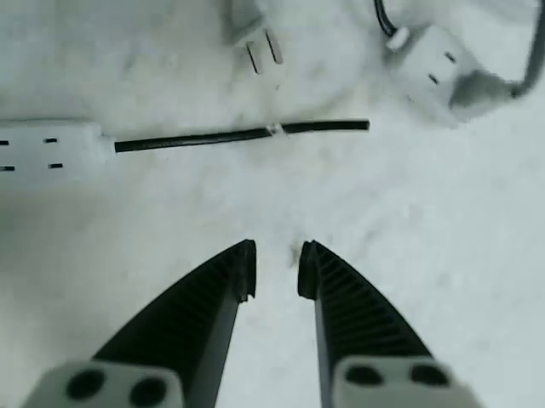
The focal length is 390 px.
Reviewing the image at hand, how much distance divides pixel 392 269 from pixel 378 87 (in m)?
0.104

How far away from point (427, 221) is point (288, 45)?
125mm

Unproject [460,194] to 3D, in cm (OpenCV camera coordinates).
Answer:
(10.9, -0.2, 22.0)

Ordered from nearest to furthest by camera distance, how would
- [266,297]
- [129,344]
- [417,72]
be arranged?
[129,344], [417,72], [266,297]

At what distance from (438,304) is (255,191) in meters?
0.132

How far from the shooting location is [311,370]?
9.46 inches

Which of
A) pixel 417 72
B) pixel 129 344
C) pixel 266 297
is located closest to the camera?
pixel 129 344

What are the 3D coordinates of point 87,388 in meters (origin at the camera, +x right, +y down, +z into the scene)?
(-0.033, 0.035, 0.072)

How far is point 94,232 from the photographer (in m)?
0.214

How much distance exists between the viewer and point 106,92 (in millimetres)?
199

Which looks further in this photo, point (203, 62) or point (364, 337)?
point (203, 62)

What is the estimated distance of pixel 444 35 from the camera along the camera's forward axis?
0.183m

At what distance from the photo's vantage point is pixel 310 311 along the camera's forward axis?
0.760 feet

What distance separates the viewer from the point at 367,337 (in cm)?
9.0

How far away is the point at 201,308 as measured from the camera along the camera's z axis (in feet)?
0.329

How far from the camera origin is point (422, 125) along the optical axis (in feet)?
0.684

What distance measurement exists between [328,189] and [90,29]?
14.6cm

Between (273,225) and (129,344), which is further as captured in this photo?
(273,225)

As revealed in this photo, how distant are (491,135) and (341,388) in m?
0.191

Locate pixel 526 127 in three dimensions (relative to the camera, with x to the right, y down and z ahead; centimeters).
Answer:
(14.2, -3.9, 21.3)

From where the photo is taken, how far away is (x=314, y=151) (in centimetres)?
20.9

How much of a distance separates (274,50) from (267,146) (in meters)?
0.048

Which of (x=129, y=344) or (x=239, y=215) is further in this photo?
(x=239, y=215)
